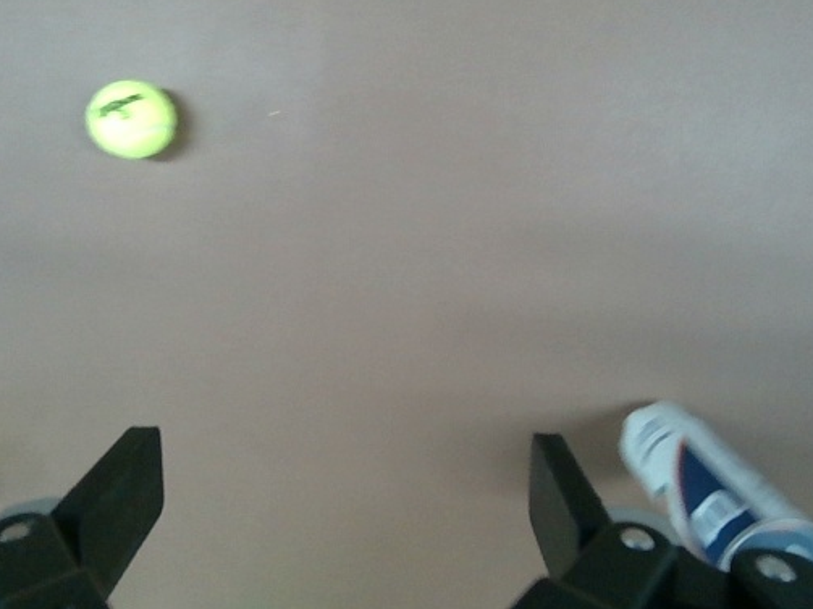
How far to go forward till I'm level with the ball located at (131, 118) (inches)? 14.9 inches
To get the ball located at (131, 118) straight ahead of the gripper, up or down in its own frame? up
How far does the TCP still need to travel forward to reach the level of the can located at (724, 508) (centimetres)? 26.8 centimetres
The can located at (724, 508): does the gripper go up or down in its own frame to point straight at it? down
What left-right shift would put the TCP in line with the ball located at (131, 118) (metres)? 0.207 metres to the left
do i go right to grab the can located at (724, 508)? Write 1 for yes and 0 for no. 1
